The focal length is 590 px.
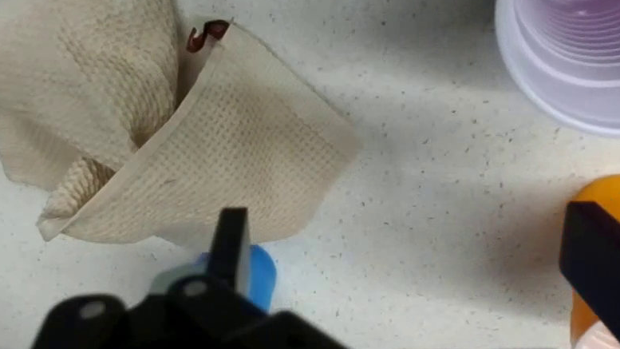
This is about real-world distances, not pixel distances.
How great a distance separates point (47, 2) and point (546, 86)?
0.844 feet

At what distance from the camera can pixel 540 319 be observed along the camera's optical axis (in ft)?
1.31

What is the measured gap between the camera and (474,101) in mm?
332

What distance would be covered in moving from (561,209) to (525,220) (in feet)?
0.07

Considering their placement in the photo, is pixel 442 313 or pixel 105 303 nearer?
pixel 105 303

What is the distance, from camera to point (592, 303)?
146mm

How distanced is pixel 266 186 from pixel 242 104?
52mm

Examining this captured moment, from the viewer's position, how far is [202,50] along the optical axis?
341 millimetres

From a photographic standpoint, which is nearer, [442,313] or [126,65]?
[126,65]

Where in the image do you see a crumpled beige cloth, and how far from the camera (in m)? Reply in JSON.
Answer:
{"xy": [251, 153], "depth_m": 0.332}

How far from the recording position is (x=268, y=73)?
0.34 m

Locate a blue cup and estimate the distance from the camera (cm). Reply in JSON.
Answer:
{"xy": [263, 275], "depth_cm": 41.1}

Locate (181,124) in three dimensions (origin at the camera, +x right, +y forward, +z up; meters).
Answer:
(-0.067, 0.305, 0.026)

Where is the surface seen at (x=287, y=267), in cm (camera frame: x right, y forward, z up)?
(-1.6, 42.5, -6.7)

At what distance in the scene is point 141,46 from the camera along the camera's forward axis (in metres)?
0.32

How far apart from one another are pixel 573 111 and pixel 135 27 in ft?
0.74

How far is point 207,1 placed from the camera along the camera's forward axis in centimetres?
33.5

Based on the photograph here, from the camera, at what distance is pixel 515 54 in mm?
214

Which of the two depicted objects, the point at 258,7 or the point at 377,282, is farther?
the point at 377,282
